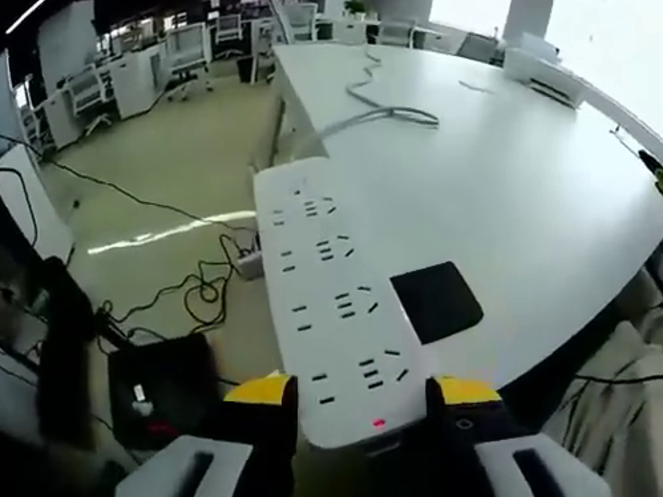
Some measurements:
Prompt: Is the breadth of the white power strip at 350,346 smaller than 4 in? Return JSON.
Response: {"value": true}

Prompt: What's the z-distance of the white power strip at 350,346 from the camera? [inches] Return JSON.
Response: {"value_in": 5.6}

